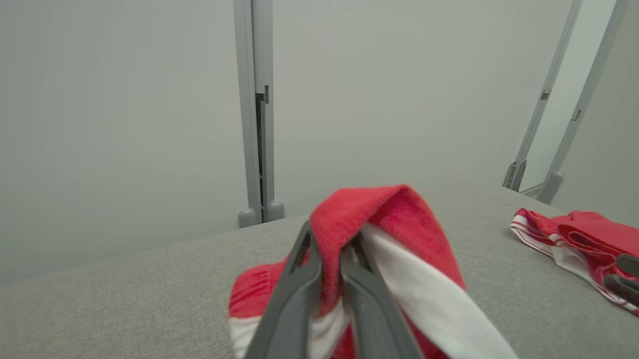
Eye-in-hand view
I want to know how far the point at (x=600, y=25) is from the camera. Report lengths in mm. Approximately 965 mm.
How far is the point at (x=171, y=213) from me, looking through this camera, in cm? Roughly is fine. Maybe 61 cm.
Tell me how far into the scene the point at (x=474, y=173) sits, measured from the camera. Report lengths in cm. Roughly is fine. It's about 105 cm away.
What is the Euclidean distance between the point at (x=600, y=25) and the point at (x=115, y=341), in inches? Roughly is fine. Straight line: 58 in.
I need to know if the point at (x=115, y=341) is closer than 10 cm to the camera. No
